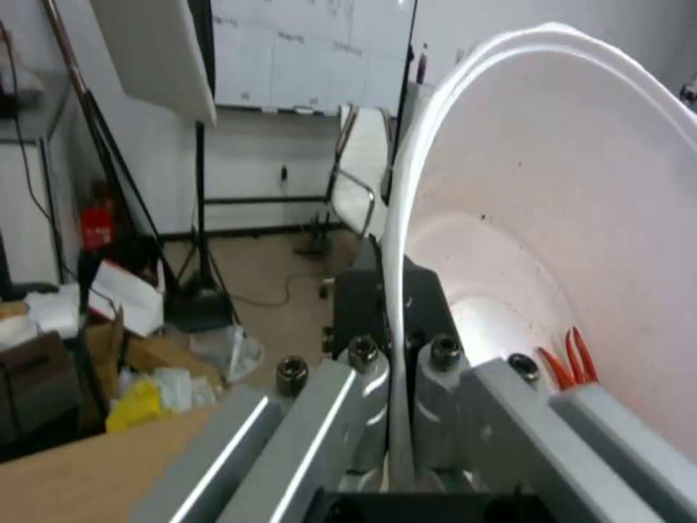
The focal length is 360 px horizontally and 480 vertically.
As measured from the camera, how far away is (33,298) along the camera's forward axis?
0.888 m

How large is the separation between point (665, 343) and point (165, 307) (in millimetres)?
2035

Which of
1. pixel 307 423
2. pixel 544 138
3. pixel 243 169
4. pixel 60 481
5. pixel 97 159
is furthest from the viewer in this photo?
pixel 243 169

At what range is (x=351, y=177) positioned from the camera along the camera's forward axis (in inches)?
81.72

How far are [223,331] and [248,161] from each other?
1.245 metres

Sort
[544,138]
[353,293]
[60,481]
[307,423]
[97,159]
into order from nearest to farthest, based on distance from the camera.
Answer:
[307,423], [353,293], [544,138], [60,481], [97,159]

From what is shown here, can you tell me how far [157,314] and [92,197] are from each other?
108.2 centimetres

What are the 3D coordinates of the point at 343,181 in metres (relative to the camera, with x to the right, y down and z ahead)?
(-0.023, -0.388, 2.237)

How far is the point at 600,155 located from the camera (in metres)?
0.200

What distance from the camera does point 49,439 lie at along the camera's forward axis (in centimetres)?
70.6

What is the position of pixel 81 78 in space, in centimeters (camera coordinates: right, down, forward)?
(-151.5, -78.9, 198.7)

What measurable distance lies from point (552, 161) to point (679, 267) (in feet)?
0.265

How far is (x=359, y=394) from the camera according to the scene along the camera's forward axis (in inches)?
3.70

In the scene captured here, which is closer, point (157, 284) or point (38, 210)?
point (38, 210)

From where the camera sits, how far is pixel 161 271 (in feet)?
6.579

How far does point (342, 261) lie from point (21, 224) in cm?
202.5

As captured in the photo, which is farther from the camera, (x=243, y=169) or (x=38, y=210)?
(x=243, y=169)

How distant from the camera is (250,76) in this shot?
7.643 ft

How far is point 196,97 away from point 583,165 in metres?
1.374

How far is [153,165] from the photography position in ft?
7.946

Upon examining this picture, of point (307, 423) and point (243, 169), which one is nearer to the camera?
point (307, 423)

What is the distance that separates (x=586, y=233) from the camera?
0.720 ft

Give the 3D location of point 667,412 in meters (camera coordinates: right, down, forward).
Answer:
(0.181, 0.064, 0.196)
